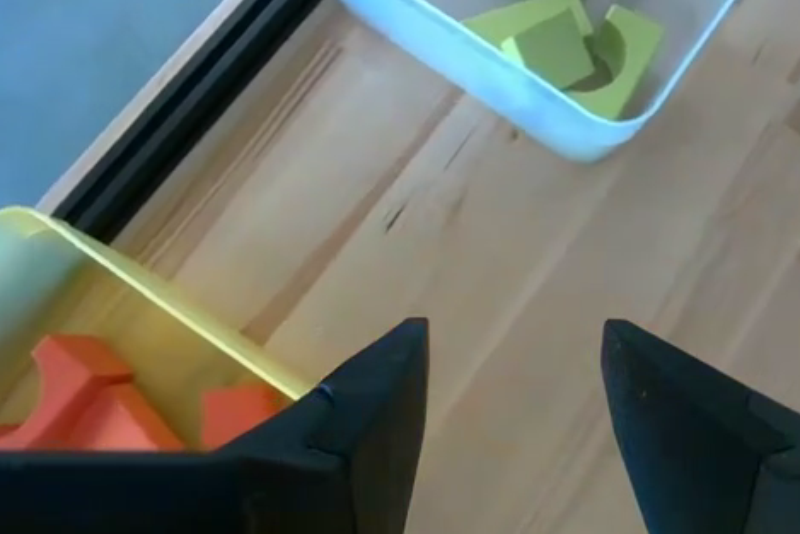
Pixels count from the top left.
Can you tell me how I should move the hand, sideways, vertically and forward or back, to get to the yellow-green block at (x=628, y=38)? Reply in plain English. -> Estimate: 6.1cm right, 6.1cm up and 17.8cm forward.
hmm, the yellow bin at (x=29, y=282)... left of my hand or right? Reply in plain English. -> left
How far does the arm still need to advance before the fingertips are even with the yellow bin at (x=29, y=282)? Reply in plain English. -> I'd say 12.6cm.
